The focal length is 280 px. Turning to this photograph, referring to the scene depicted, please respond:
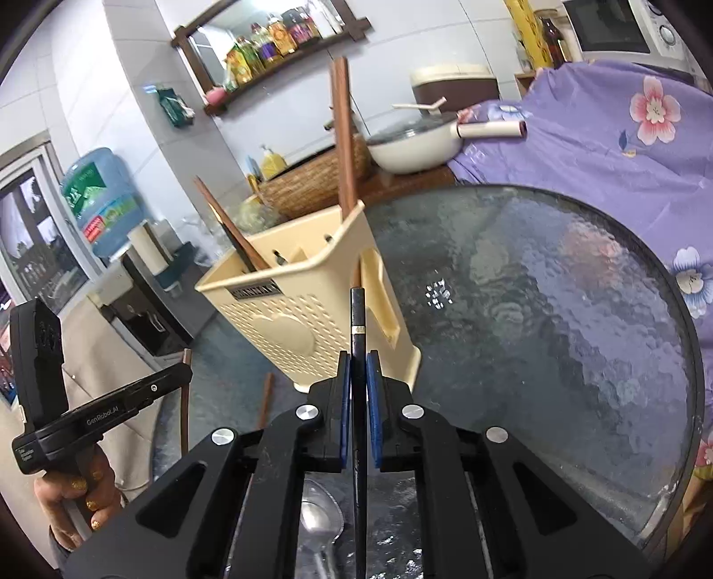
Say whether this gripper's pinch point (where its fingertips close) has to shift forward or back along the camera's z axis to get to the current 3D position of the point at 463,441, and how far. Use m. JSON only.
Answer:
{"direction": "back", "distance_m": 0.062}

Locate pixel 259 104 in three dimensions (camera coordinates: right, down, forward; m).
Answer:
(-0.411, -0.779, 0.925)

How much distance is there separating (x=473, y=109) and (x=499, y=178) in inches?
10.87

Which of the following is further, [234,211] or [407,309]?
[234,211]

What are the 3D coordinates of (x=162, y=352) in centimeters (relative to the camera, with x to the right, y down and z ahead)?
(-80.0, 26.8, 90.7)

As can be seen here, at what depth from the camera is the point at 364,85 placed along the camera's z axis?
0.865 meters

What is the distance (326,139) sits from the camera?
3.334 ft

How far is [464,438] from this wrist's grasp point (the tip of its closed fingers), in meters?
0.069

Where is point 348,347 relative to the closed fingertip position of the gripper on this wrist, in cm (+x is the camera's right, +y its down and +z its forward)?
(-0.6, 0.4, 5.1)

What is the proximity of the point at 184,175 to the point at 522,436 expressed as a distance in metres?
1.090

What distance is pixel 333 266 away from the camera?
142mm

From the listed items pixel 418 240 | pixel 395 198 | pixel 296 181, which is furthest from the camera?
pixel 296 181

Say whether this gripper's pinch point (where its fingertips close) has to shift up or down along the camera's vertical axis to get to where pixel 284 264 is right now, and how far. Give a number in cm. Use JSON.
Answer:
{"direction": "up", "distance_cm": 5.7}

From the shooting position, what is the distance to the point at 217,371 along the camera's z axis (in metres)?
0.379

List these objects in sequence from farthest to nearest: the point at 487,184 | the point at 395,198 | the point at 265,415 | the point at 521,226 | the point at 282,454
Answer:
the point at 395,198 > the point at 487,184 > the point at 521,226 > the point at 265,415 > the point at 282,454

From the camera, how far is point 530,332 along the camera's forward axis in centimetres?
21.4

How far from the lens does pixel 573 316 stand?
19.9cm

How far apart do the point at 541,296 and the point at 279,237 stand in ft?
0.859

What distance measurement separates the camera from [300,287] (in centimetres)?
15.0

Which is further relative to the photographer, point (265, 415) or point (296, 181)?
point (296, 181)

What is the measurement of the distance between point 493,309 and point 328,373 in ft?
0.570

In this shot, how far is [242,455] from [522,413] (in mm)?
195

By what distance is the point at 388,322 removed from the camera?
0.659 ft

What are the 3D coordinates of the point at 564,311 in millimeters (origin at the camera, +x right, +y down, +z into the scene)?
(202, 24, 208)

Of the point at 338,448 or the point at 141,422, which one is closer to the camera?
the point at 338,448

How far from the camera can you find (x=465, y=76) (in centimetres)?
62.5

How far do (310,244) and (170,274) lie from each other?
76.5 centimetres
